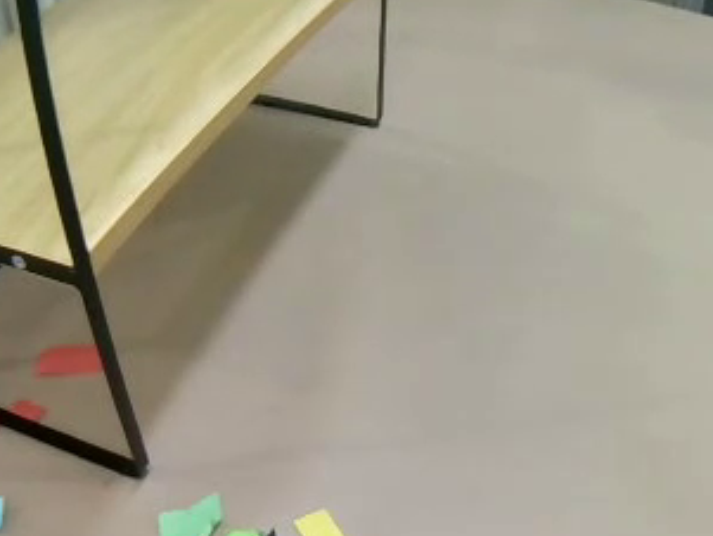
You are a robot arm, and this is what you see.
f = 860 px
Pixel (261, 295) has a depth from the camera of 60.2 centimetres.
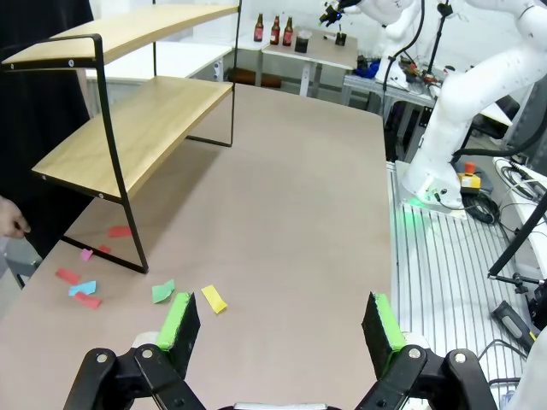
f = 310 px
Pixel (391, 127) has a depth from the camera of 252.0 centimetres.
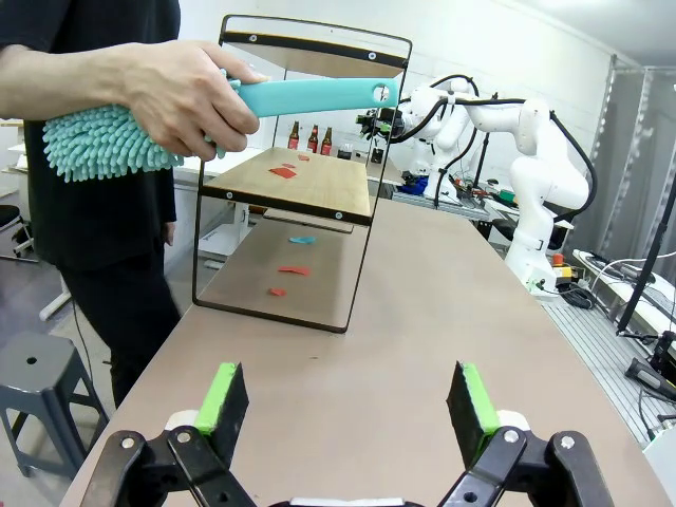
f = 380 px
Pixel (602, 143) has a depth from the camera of 342.7 centimetres.
